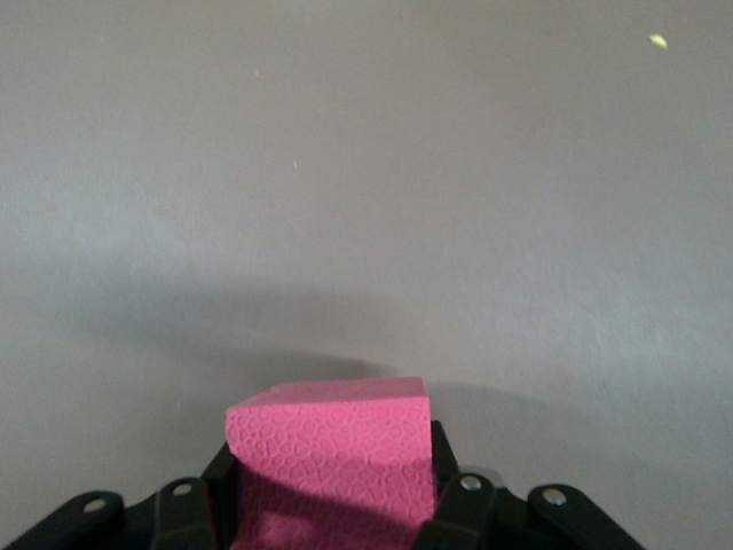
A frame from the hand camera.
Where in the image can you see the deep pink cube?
(332, 458)
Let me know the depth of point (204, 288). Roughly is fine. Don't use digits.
Two hundred thirty-nine millimetres
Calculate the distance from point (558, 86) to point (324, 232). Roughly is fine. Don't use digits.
One hundred forty-six millimetres
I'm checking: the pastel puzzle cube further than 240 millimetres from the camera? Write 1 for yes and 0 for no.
No pastel puzzle cube in view
